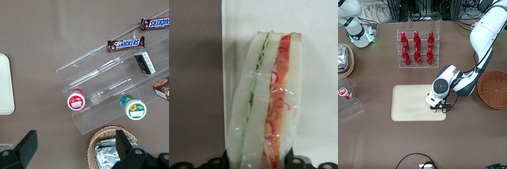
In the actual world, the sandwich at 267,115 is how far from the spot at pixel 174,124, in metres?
Straight line: 0.173 metres.
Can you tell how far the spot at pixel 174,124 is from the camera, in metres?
About 0.247 metres from the camera.
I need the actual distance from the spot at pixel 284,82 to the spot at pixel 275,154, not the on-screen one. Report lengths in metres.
Estimated: 0.050 metres.
